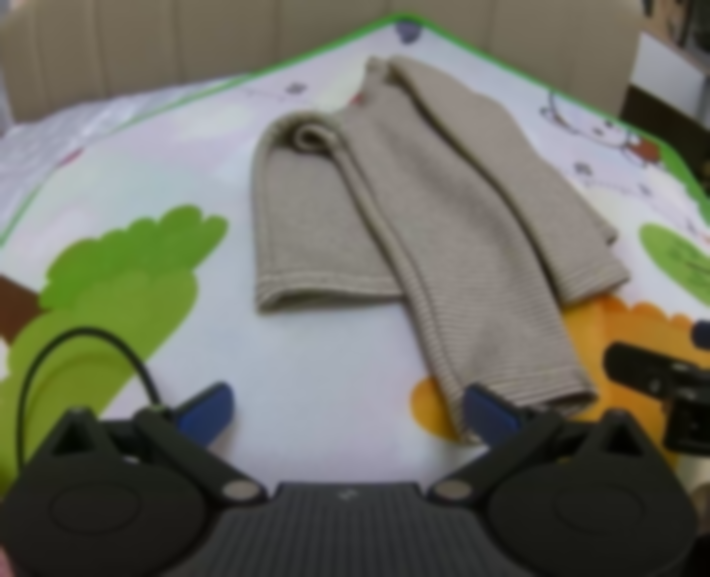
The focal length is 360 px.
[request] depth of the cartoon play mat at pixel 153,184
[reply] 29.0cm
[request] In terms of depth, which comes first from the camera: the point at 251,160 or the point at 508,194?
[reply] the point at 508,194
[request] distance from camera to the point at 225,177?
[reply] 30.0cm
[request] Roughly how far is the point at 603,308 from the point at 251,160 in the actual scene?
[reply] 33.0cm
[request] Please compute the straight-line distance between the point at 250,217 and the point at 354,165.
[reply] 9.7cm
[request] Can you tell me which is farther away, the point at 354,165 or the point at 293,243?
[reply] the point at 354,165
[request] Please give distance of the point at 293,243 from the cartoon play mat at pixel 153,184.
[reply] 17.1cm
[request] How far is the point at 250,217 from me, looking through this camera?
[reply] 26.5cm
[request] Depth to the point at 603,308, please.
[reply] 22.0cm
